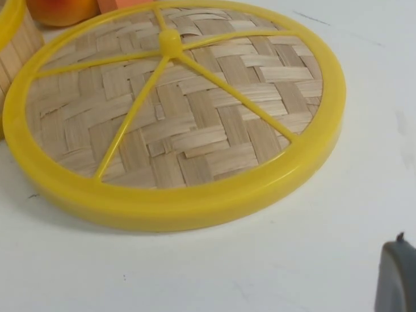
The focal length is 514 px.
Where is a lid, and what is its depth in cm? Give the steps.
Position in the image: (177, 112)
Endpoints: (7, 143), (345, 86)
Span in pixels = √((345 − 7)² + (143 − 86)²) = 343 px
Real span ≈ 20.9 cm
Distance = focal length × real span / span in pixels = 514 × 20.9 / 343 = 31.3 cm
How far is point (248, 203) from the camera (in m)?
0.27
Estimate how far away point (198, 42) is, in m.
0.34
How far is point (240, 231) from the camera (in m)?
0.28
